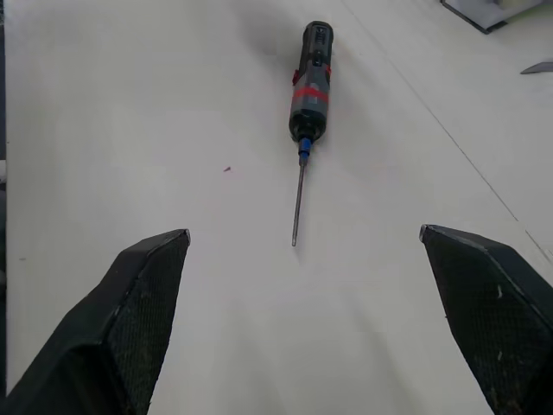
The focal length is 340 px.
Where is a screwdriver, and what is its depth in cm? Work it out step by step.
Position in the image: (312, 78)
Opposite edges: (290, 132), (321, 135)
Apparent size = sqrt((321 - 290)^2 + (135 - 132)^2) = 31 px
Physical size: about 2.6 cm
Distance = focal length * physical size / apparent size = 340 * 2.6 / 31 = 28.5 cm
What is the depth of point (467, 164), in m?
0.316
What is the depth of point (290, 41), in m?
0.379
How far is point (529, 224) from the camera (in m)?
0.288
